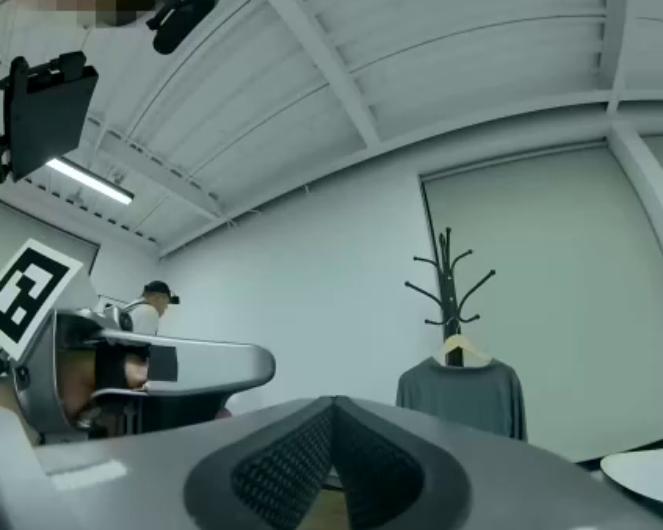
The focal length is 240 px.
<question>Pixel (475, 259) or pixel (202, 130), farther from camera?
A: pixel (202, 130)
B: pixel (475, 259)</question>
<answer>A</answer>
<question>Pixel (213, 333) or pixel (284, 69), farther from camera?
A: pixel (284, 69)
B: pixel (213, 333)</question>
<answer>B</answer>
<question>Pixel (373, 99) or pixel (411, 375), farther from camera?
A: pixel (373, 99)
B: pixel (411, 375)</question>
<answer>A</answer>
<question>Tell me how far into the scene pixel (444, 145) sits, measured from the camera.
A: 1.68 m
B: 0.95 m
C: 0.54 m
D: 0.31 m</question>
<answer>A</answer>
